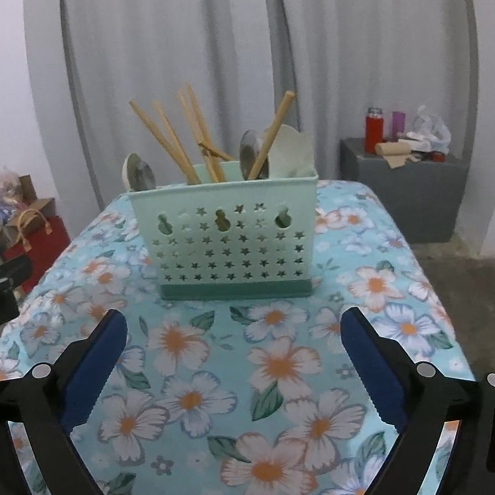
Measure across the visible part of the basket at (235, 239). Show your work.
True size ≈ 17.0 cm
Edges: (140, 232), (314, 228)
Size in the image = √((314 - 140)² + (232 - 228)²) = 174 px
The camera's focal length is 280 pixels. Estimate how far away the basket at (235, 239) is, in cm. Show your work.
Depth = focal length · true size / size in the image = 280 · 17.0 / 174 = 27.4 cm
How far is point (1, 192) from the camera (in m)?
1.052
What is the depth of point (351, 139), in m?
1.154
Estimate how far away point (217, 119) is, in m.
1.195
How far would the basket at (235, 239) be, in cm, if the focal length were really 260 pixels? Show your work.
Depth = focal length · true size / size in the image = 260 · 17.0 / 174 = 25.4 cm
